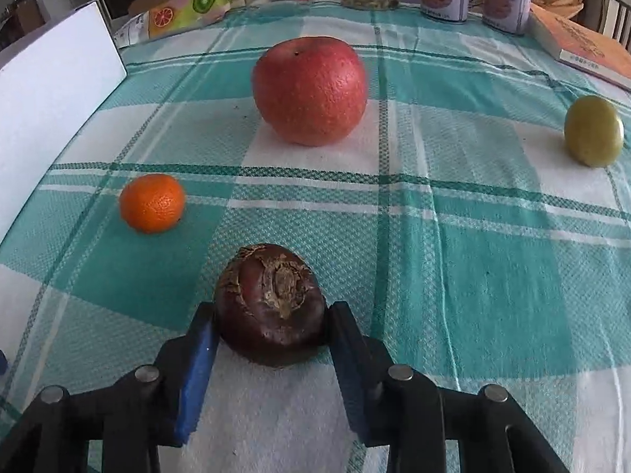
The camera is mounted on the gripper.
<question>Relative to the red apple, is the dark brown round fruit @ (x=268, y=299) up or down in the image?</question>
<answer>down</answer>
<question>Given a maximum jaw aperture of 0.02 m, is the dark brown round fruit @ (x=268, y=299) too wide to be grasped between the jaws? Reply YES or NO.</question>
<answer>YES</answer>
